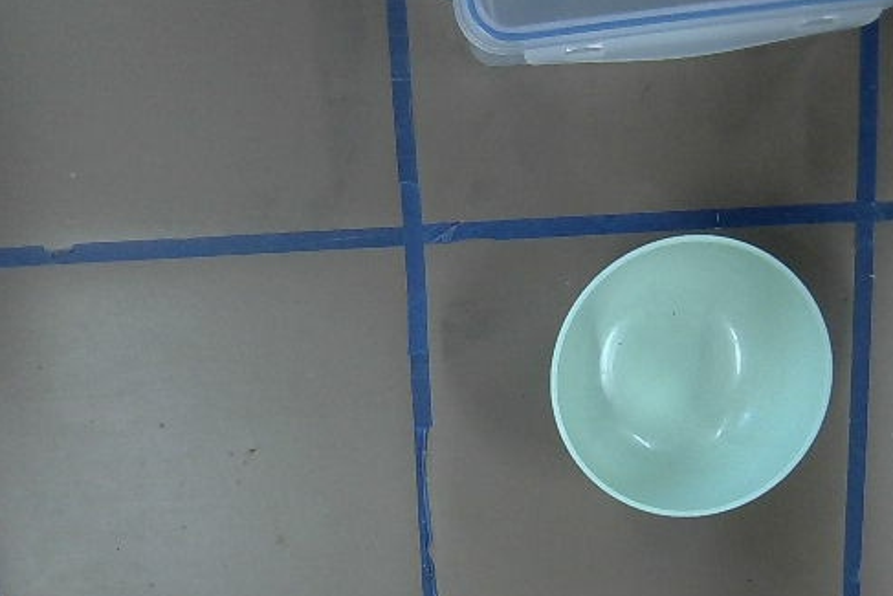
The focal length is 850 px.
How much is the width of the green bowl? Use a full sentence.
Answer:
The width of the green bowl is 135 mm.
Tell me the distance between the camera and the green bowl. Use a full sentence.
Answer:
The depth of the green bowl is 457 mm.
